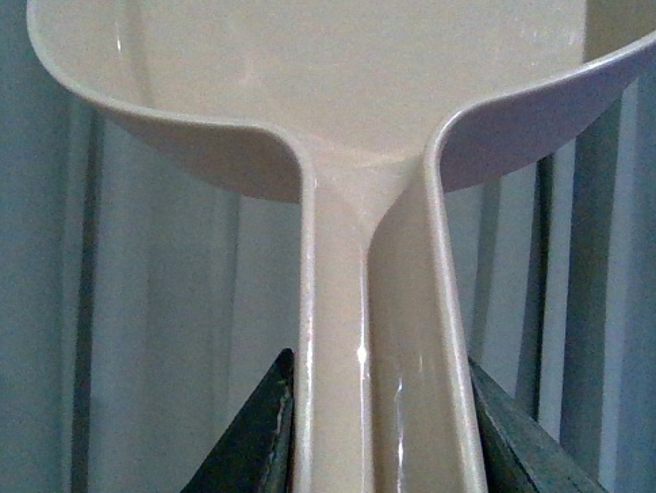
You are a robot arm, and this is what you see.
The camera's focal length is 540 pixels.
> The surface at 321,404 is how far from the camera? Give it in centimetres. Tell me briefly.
Somewhere near 8.1 cm.
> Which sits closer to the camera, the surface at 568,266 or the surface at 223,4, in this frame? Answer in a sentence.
The surface at 223,4 is closer.
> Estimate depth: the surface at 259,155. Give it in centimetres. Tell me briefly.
11.7 cm or so.
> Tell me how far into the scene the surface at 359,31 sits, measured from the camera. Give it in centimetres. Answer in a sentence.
It's 19.4 cm away.
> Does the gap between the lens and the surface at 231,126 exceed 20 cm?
no
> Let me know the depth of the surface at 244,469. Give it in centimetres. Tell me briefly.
Around 6.8 cm.
